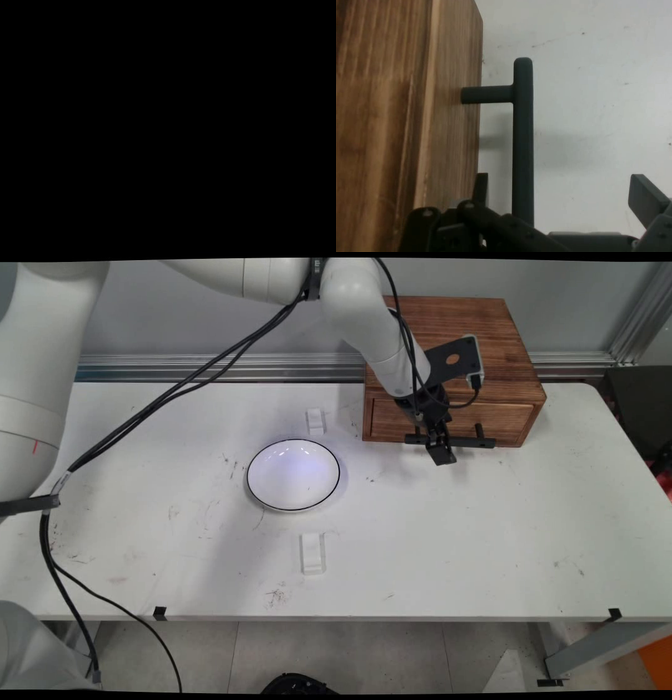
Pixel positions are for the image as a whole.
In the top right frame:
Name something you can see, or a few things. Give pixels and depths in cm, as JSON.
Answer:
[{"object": "handle", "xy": [523, 141], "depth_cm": 22.5}]

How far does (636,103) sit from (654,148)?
4.2 cm

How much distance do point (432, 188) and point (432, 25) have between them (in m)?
0.10

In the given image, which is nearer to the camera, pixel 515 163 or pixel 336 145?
pixel 336 145

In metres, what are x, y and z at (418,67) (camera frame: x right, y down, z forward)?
(-0.049, -0.033, 0.182)

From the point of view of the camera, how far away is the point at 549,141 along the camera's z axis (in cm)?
28.9

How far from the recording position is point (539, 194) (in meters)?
0.28

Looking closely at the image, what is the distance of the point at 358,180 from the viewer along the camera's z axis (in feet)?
0.54

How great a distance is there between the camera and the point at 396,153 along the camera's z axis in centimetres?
16.7

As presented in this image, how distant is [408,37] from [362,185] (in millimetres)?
85

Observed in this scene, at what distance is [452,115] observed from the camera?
8.97 inches

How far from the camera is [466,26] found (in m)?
0.27

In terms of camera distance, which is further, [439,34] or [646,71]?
[646,71]

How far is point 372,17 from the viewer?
0.19m

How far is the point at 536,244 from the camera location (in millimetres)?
97

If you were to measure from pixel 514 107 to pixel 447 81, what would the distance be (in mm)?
52

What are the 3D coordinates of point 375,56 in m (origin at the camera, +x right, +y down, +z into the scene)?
(-0.074, -0.040, 0.183)

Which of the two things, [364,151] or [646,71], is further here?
[646,71]
